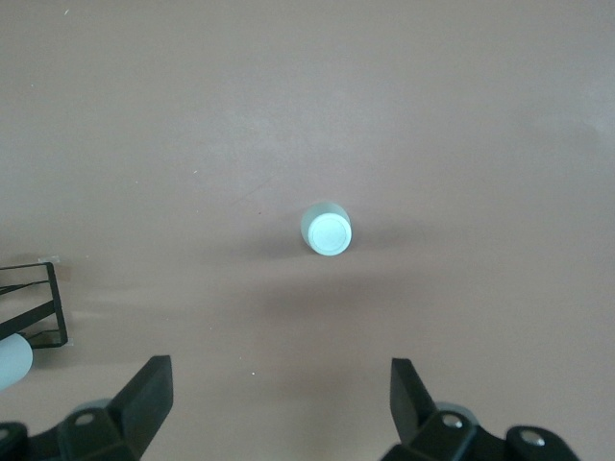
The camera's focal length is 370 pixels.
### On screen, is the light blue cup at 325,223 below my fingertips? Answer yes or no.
No.

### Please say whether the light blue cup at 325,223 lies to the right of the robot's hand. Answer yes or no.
Yes.

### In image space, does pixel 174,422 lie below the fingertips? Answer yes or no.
Yes.

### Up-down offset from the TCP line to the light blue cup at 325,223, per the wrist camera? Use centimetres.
up by 3.6

